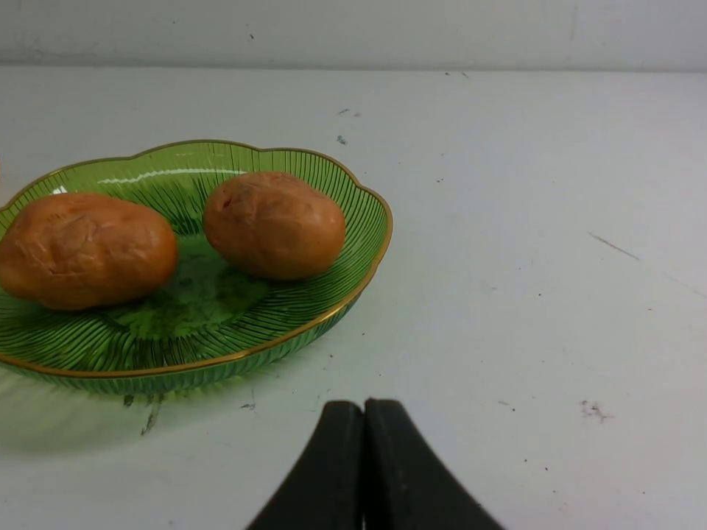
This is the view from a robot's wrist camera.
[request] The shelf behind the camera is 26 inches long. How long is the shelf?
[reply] The shelf is 26 inches long.
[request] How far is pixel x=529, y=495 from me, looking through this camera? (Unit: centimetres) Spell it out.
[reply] Twenty-eight centimetres.
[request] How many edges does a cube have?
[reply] Twelve edges
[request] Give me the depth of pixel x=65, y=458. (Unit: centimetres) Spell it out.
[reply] Thirty centimetres.
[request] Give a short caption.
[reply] Brown lumpy items in a glass dish
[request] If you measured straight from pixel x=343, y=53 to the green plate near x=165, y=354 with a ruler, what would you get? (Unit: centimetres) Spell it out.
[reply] Forty-seven centimetres.
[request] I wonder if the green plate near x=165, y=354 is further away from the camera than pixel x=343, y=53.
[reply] No.
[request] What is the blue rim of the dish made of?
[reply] The rim is gold-coloured, not blue.
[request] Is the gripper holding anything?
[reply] No, the gripper is empty.
